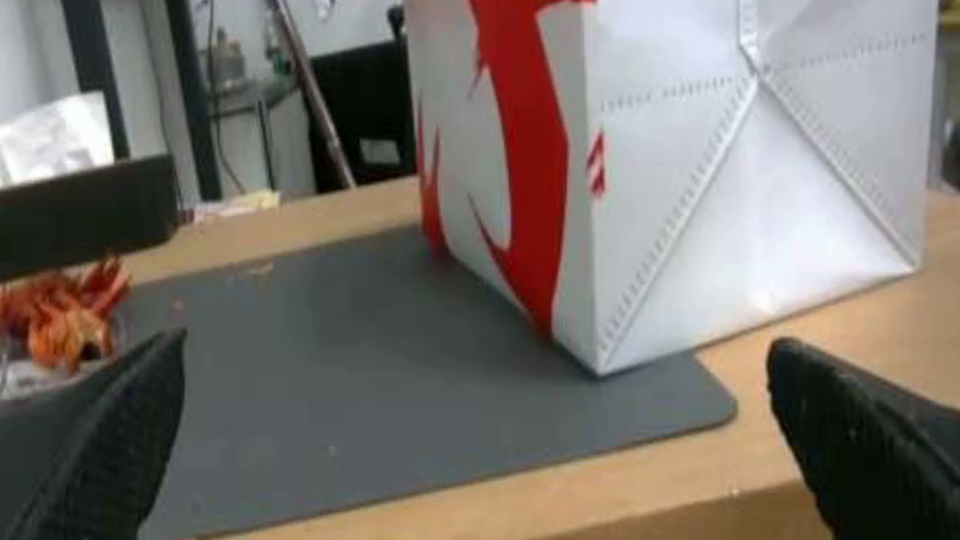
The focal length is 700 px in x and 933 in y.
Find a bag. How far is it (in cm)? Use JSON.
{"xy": [672, 0], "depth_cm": 30.1}
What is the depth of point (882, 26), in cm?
32.7
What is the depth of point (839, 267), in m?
0.34
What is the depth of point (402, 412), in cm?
33.0
